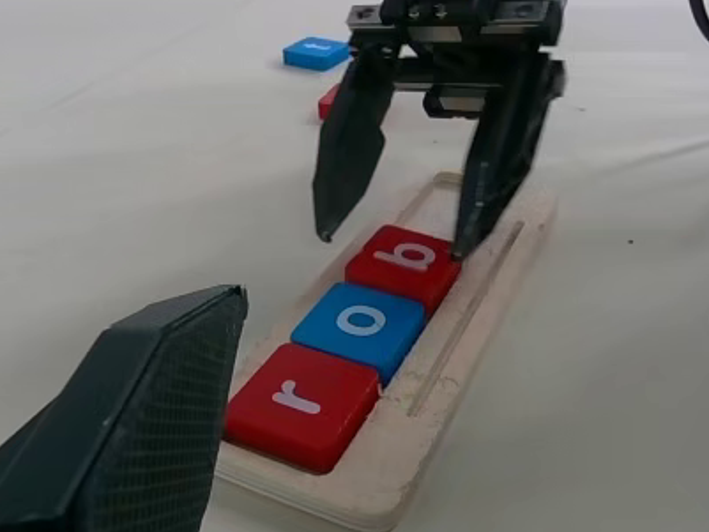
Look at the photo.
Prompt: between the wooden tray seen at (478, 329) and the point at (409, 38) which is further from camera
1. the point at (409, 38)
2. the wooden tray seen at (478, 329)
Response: 1

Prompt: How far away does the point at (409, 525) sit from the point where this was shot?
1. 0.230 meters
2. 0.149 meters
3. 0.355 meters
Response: 2

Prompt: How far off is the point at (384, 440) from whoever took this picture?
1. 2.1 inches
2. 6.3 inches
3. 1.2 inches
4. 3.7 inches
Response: 2

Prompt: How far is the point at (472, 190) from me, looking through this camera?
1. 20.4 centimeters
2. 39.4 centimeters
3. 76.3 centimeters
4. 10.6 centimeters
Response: 1

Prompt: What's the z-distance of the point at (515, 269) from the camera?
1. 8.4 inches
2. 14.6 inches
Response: 1

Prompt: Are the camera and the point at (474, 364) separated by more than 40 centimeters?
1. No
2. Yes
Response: 1

